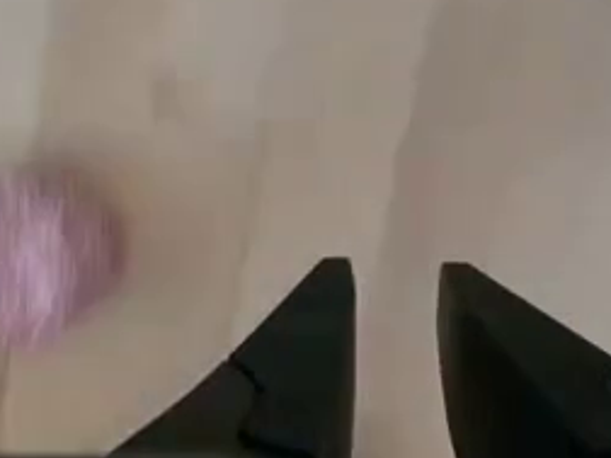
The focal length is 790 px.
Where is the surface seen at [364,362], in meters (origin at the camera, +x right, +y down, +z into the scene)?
(0.022, 0.048, 0.292)

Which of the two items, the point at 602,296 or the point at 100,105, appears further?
the point at 100,105

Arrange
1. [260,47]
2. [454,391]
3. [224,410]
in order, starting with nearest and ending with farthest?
[224,410] → [454,391] → [260,47]

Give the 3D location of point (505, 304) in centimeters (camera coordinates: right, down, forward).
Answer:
(2.3, 0.9, 9.1)

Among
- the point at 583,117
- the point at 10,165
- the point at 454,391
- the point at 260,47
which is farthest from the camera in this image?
the point at 10,165

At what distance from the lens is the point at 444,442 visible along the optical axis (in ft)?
0.959

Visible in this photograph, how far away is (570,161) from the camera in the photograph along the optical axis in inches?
10.10

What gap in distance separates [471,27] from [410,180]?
56mm

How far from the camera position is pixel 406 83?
264 millimetres

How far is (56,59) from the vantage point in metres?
0.295

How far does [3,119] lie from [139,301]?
8.8 centimetres

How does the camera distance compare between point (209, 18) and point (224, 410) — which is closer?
point (224, 410)

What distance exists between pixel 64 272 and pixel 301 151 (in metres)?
0.092

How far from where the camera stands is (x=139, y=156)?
0.296 metres

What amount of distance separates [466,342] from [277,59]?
19.8 centimetres

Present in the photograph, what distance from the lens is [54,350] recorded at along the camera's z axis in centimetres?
32.6

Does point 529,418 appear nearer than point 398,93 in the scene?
Yes

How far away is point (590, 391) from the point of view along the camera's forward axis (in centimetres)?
7.0

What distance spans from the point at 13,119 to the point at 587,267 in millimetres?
220

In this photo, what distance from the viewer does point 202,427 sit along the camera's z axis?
0.209 ft

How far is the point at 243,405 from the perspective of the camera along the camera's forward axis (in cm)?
6.7

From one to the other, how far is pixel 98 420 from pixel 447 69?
0.198 m

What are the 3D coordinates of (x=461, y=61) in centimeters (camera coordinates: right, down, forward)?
(5.2, -5.6, 25.7)
